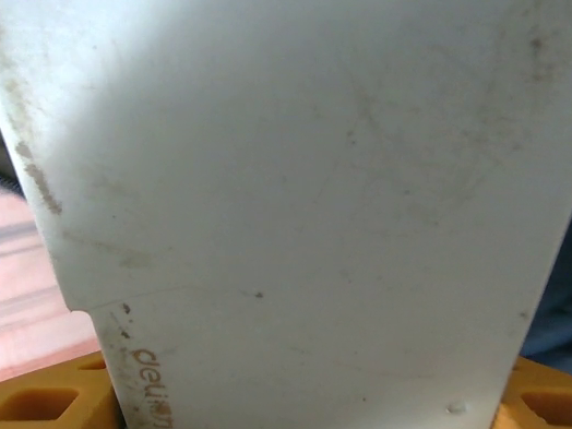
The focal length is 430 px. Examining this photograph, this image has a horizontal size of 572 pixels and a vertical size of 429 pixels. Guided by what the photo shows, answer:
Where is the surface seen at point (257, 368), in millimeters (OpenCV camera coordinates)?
(-4, 23, 64)

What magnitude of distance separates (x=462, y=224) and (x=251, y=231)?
27 millimetres

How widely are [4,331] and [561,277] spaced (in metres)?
0.780

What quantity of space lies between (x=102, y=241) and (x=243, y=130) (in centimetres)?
2.4

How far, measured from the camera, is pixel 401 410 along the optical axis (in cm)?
6.6

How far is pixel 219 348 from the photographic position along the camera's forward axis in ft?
0.204

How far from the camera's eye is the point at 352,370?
63 millimetres

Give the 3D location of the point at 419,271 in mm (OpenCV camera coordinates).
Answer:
(18, 8, 56)

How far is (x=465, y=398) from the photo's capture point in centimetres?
6.5

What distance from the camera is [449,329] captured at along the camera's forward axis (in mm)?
60

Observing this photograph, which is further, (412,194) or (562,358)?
(562,358)

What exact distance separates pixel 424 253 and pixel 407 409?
0.028m

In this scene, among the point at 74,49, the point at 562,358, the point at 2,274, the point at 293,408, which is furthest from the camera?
the point at 2,274

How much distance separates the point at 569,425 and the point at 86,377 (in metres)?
0.080

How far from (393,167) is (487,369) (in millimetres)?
36

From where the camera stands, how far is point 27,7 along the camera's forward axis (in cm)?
4.4

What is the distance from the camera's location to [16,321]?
70.4cm

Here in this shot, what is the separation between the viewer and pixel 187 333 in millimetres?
61

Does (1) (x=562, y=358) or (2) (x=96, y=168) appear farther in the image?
(1) (x=562, y=358)

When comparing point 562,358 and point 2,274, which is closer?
point 562,358

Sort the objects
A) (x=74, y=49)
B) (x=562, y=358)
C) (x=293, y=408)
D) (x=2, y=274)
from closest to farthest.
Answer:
1. (x=74, y=49)
2. (x=293, y=408)
3. (x=562, y=358)
4. (x=2, y=274)

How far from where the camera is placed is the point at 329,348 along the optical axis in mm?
62

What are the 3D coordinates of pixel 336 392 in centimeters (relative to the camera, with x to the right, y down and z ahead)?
(0.8, 2.7, 6.5)
